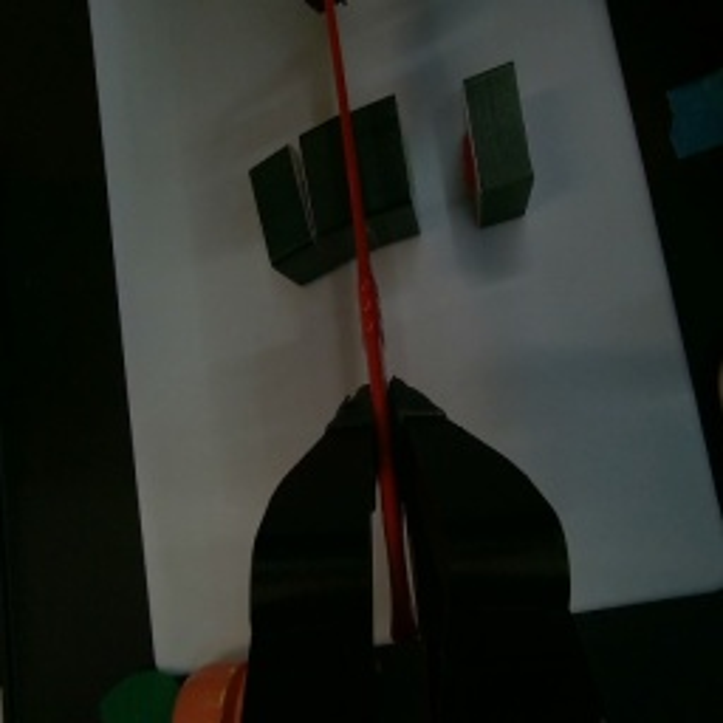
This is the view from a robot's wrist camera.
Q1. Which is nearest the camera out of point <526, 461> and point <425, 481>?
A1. point <425, 481>

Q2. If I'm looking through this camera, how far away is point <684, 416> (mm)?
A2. approximately 183 mm

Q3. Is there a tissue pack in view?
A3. no

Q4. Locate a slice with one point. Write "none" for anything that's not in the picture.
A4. <495, 142>

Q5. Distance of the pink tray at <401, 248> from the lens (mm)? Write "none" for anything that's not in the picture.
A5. none

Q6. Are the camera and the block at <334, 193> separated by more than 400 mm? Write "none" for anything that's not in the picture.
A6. no

